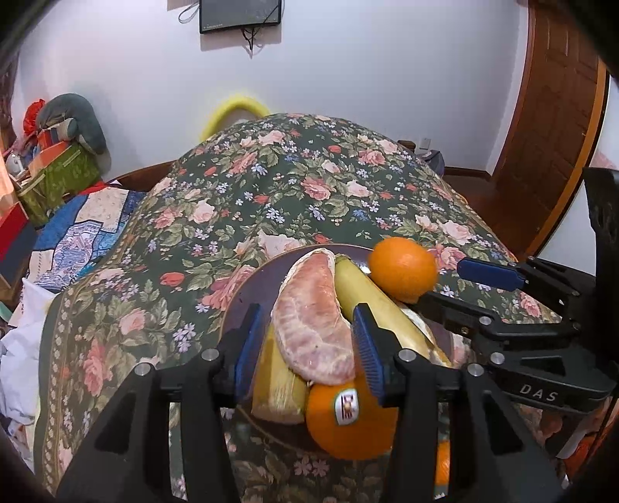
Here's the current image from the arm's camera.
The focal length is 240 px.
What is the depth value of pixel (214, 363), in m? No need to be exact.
About 0.07 meters from the camera.

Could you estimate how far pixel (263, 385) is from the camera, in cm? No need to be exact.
Depth: 13 centimeters.

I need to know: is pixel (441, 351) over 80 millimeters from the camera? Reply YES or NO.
YES.

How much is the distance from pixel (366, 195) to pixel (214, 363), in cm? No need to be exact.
Somewhere around 34 centimeters.

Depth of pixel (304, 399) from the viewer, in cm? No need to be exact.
That's 13 centimeters.

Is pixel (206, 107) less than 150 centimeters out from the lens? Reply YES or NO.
YES.

